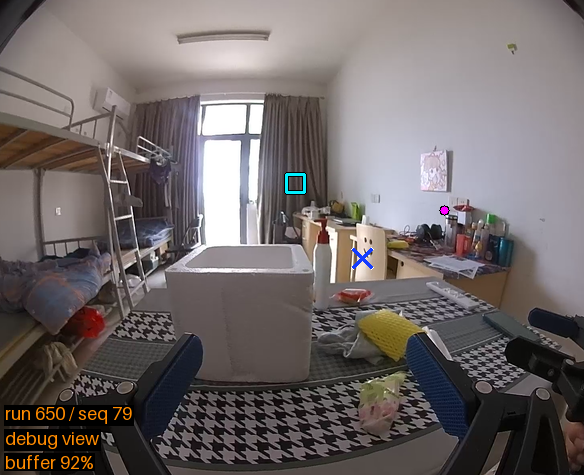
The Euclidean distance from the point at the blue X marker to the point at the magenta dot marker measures 2.3 feet.
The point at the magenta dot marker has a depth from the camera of 4.9 feet.
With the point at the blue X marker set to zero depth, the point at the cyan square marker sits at 8.1 feet.
